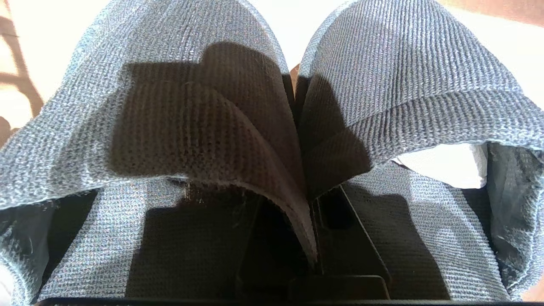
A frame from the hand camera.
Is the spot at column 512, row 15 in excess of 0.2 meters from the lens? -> Yep.
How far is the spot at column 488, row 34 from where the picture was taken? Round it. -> The depth is 38 centimeters.
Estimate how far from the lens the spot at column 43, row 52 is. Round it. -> Roughly 39 centimeters from the viewpoint.
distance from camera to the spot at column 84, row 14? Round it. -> 37 centimeters, roughly.
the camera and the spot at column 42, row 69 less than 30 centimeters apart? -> Nope.
